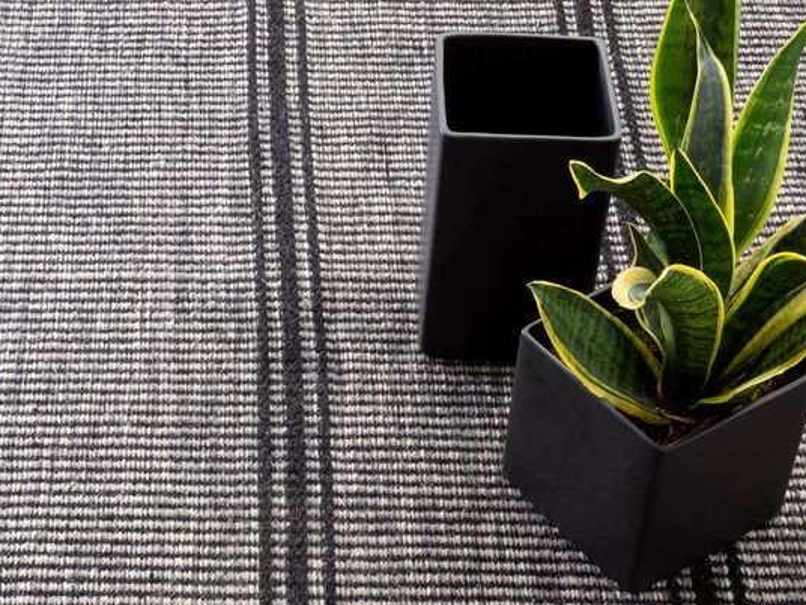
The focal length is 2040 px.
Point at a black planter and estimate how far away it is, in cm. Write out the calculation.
Location: (510, 182)
Edges: (471, 360), (543, 35)
Span in the image = sqrt((543 - 471)^2 + (360 - 35)^2) = 333 px
Actual span: about 20.0 cm
Depth = focal length * actual span / span in the image = 2040 * 20.0 / 333 = 122.5 cm
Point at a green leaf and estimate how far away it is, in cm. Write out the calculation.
Location: (712, 128)
Edges: (693, 20), (727, 285)
Span in the image = sqrt((727 - 693)^2 + (285 - 20)^2) = 267 px
Actual span: about 14.0 cm
Depth = focal length * actual span / span in the image = 2040 * 14.0 / 267 = 107.0 cm
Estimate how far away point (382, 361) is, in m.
1.29
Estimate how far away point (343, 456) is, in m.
1.25
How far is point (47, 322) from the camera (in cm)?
131.1
